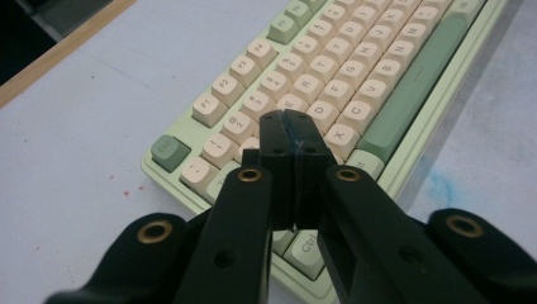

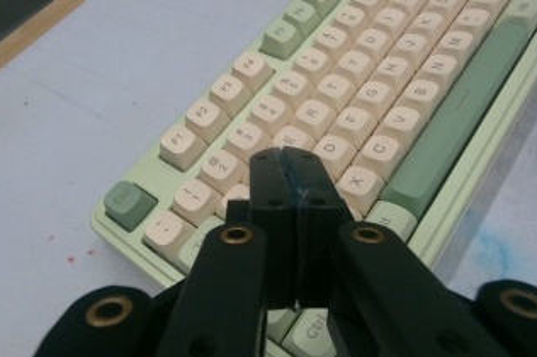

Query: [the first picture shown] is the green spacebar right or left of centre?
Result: right
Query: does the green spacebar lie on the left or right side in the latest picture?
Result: right
